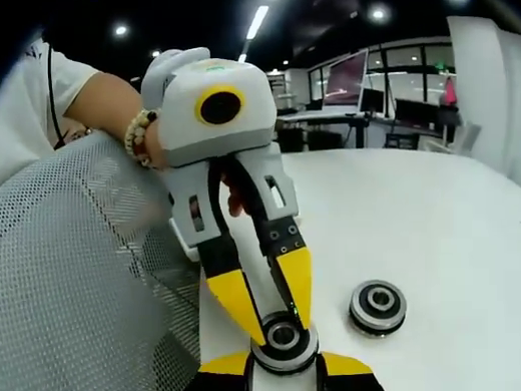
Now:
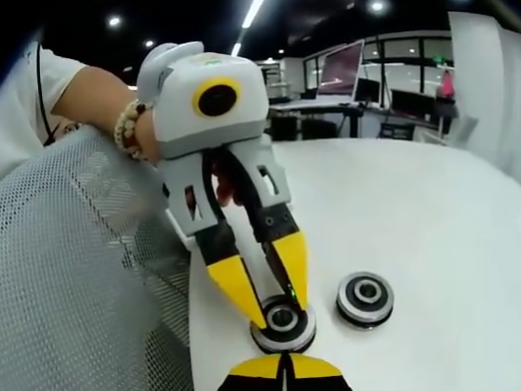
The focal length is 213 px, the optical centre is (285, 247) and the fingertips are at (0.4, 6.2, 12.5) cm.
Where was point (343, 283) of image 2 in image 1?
[356, 290]
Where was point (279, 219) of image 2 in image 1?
[284, 232]
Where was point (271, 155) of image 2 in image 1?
[279, 165]
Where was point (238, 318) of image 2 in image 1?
[240, 334]
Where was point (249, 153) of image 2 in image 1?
[257, 163]
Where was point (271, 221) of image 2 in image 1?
[276, 235]
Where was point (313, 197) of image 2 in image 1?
[321, 207]
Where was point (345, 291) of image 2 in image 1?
[358, 298]
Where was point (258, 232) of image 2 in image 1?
[264, 245]
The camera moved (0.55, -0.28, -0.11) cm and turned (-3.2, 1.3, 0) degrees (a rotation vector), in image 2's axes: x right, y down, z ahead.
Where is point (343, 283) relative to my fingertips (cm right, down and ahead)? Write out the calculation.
In image 1: (356, 290)
Lens distortion: small
With the camera's turn undone = (356, 290) rotated by (3.2, -1.3, 0) degrees = (350, 277)
Disparity in x = 350 - 343 = 7 px, too small to triangulate
Depth: about 14.6 cm
Right of the camera: about 4.1 cm
Down from the camera: about 2.6 cm
From the fingertips = (right, down, depth) - fingertips = (4.1, 2.6, 14.6) - (0.4, 6.2, 12.5) = (3.7, -3.6, 2.1) cm
If I closed now, would that point be between the fingertips? no
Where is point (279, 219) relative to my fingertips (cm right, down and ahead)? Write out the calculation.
In image 1: (284, 232)
Lens distortion: small
With the camera's turn undone = (284, 232) rotated by (3.2, -1.3, 0) degrees = (279, 220)
Disparity in y = 220 - 219 = 1 px, too small to triangulate
Depth: about 13.4 cm
Right of the camera = (x - centre x) * depth / focal length = (279 - 285) * 13.4 / 213 = -0.4 cm
Down from the camera = (y - centre y) * depth / focal length = (219 - 247) * 13.4 / 213 = -1.8 cm
From the fingertips = (right, down, depth) - fingertips = (-0.4, -1.8, 13.4) - (0.4, 6.2, 12.5) = (-0.8, -8.0, 0.9) cm
If I closed now, would that point be between the fingertips? no
